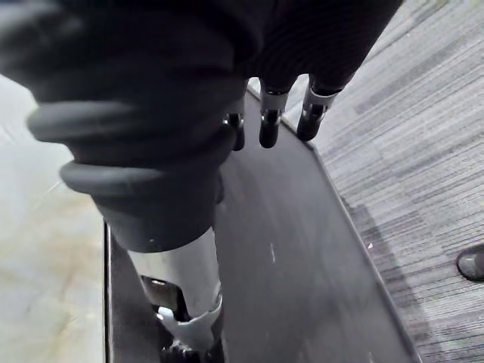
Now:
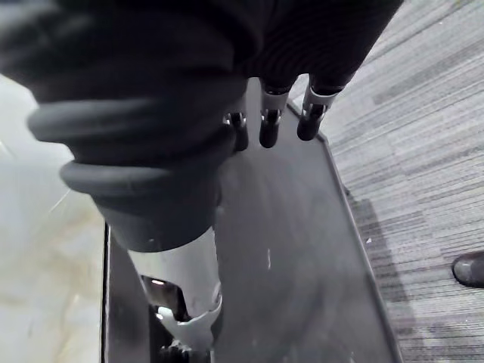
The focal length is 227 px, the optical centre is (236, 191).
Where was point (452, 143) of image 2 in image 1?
[436, 142]
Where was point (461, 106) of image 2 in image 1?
[439, 107]
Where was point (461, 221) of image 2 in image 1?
[458, 216]
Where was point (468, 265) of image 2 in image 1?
[472, 260]
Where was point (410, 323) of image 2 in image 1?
[424, 327]
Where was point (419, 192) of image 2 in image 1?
[412, 192]
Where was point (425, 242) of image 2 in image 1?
[426, 241]
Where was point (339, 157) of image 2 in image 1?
[330, 167]
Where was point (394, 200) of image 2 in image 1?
[389, 202]
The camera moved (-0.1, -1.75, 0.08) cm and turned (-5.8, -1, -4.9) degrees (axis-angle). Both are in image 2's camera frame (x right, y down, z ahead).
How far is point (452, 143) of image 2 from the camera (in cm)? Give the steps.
Same point in image 1: (436, 142)
Lens distortion: small
Corrected for the turn = (436, 142) rotated by (5.8, 1, 4.9) degrees = (453, 135)
Disparity in y = 135 − 143 = -8 px, too small to triangulate
Depth by eye ≈ 51.7 cm
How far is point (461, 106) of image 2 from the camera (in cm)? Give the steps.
Same point in image 1: (439, 107)
Lens distortion: too large to triangulate
Depth by eye ≈ 51.9 cm
